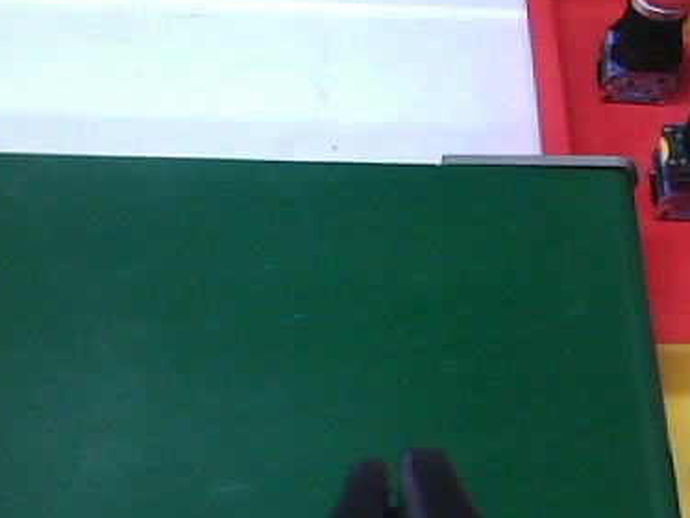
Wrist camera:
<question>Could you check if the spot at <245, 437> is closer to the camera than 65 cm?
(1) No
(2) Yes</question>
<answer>(2) Yes</answer>
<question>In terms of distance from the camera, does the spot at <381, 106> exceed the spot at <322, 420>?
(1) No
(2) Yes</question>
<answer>(2) Yes</answer>
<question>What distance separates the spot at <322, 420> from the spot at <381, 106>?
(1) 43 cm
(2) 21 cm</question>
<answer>(2) 21 cm</answer>
